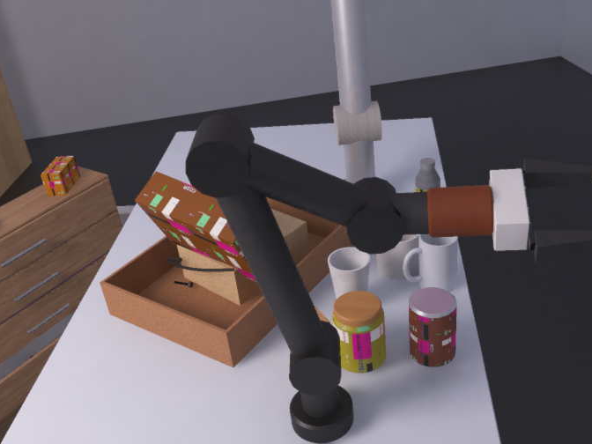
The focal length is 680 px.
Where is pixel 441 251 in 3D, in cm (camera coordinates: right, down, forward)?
(25.5, 5.2, 117.4)

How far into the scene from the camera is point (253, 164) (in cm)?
76.7

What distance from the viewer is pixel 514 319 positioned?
2483 millimetres

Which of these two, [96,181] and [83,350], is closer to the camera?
[83,350]

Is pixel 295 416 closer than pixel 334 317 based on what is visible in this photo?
Yes

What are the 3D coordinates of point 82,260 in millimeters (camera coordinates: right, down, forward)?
(-730, 131, 2345)

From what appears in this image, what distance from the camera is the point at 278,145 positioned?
1.840m

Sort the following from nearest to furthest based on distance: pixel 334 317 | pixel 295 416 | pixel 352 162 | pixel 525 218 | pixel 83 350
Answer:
pixel 525 218 < pixel 295 416 < pixel 334 317 < pixel 83 350 < pixel 352 162

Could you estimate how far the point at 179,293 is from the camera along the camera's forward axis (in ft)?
4.290

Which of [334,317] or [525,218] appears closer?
[525,218]

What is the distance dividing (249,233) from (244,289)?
462mm

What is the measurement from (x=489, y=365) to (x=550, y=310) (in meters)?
0.387

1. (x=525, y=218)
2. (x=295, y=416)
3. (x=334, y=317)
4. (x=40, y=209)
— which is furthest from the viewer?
(x=40, y=209)

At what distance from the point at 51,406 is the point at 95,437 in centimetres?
11.4

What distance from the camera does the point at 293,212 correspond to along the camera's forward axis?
56.70 inches

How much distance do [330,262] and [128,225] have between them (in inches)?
22.86

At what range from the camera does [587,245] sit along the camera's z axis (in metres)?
0.772

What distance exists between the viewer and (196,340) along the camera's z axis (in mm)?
1145

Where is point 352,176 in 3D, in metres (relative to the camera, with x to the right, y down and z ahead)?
(0.125, -0.100, 1.490)

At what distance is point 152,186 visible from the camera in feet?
3.915

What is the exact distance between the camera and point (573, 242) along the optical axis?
76.7cm

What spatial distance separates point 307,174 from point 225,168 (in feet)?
0.349

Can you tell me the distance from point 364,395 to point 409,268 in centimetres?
31.0
